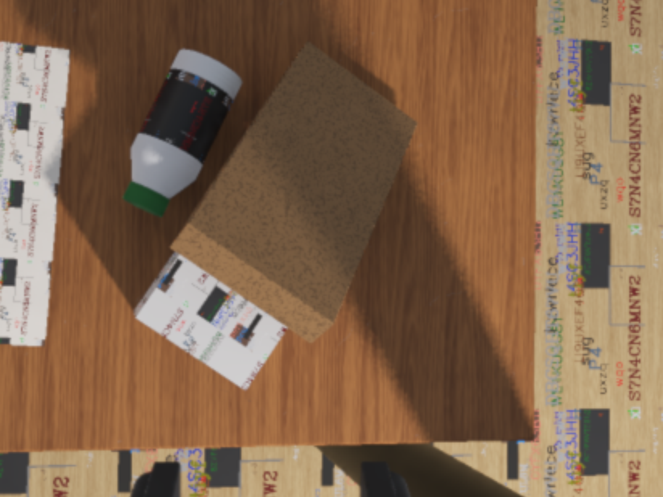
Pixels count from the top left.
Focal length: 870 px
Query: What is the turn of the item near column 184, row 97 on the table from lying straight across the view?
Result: 65°
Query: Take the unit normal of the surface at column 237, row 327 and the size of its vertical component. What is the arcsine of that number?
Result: 90°
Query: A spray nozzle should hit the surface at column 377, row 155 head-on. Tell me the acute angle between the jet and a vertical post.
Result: 36°
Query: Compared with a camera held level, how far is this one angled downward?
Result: 76°
